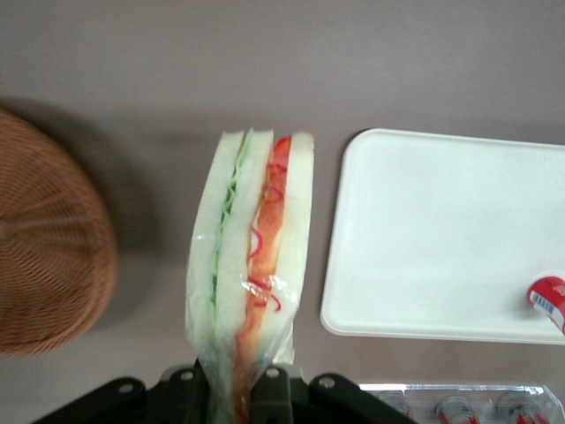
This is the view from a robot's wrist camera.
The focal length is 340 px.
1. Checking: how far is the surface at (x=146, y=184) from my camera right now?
~386 mm
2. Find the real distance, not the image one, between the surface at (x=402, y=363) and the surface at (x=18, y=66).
~584 mm
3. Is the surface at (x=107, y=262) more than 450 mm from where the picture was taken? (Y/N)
N
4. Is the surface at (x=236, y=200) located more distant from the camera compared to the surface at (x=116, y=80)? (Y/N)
N
